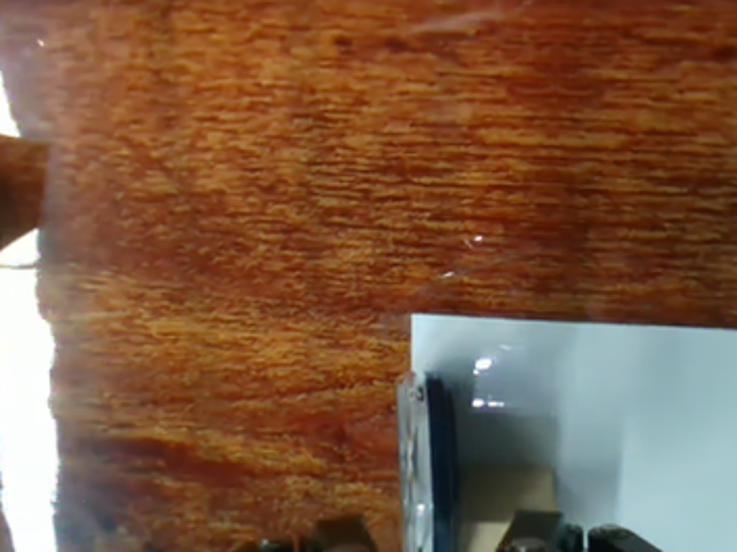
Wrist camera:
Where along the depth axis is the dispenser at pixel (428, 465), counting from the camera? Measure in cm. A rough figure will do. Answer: It's 26 centimeters away.
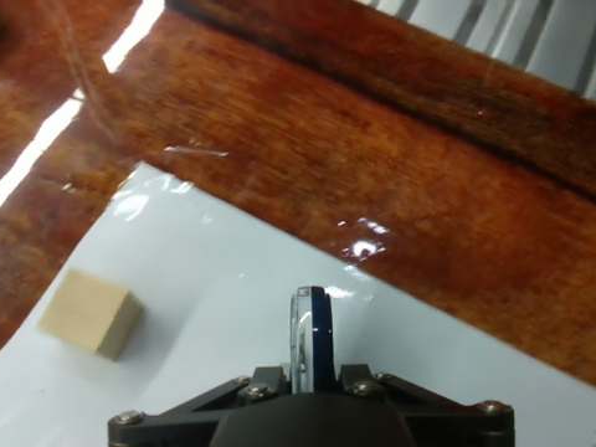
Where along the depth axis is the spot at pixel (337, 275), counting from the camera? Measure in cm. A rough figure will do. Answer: It's 29 centimeters away.
